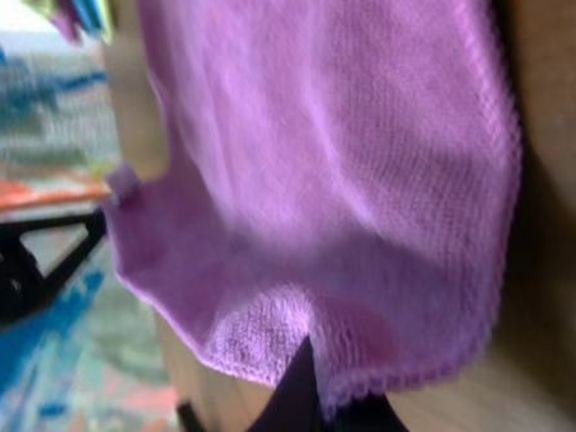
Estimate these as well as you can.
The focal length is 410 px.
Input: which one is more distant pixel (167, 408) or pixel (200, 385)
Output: pixel (167, 408)
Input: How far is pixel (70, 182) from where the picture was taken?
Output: 46.3 inches
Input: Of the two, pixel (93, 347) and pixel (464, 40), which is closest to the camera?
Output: pixel (464, 40)
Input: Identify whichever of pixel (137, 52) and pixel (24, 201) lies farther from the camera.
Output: pixel (24, 201)
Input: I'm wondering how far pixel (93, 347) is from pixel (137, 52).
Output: 41.4 inches
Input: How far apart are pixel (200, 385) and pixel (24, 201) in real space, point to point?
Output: 35.2 inches
